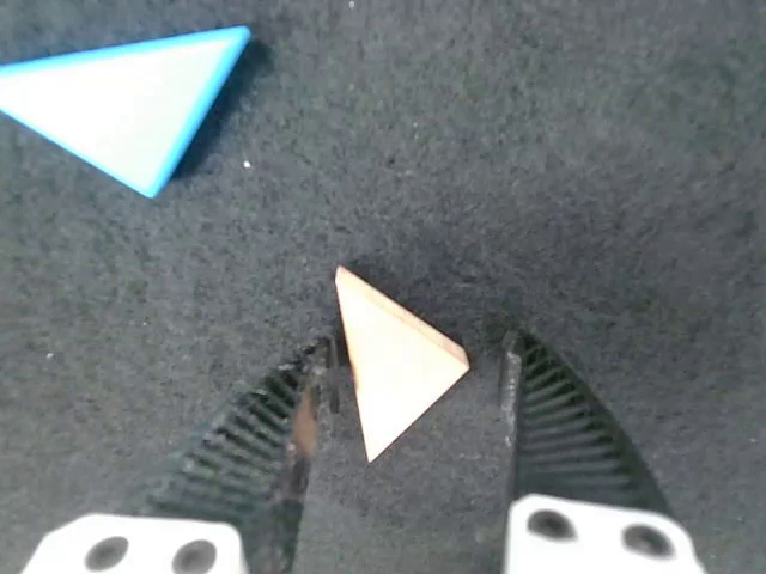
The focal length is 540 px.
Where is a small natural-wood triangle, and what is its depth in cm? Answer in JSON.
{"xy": [391, 360], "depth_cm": 12.1}
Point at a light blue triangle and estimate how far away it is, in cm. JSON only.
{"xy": [125, 104], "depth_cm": 9.4}
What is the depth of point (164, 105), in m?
0.094
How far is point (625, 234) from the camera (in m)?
0.114
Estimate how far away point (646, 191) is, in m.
0.110
